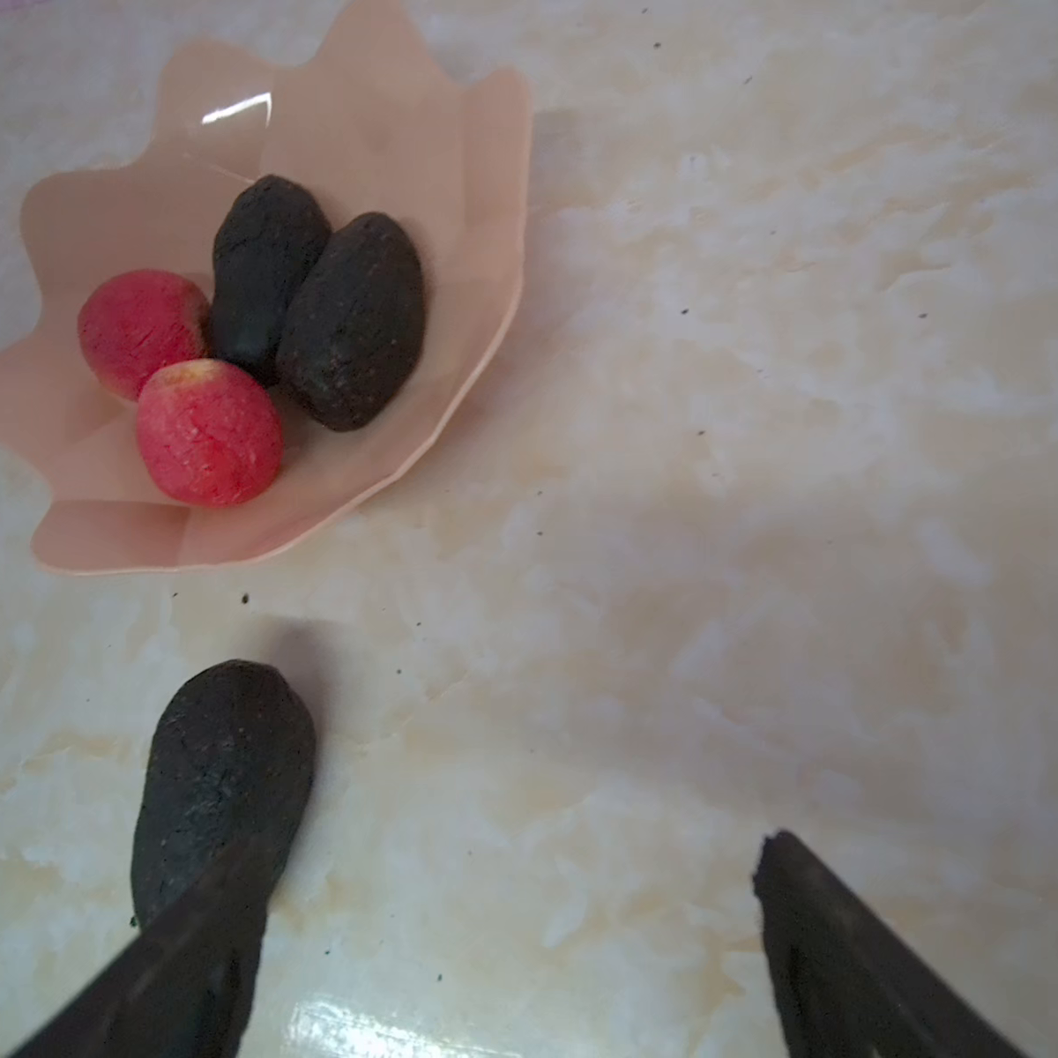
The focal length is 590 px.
Which side should I shove the avocado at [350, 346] from, right or left, so it slides out of the frame across the closer side edge?
A: right
B: left
A: right
Suppose a fan blew on the avocado from the side that faces away from the centre of the picture. Which way would it get pushed, right or left?
A: left
B: right
B: right
Which half of the picture (left or right) would you mask so that the red fruit at [209, 431] disappears?
A: left
B: right
A: left
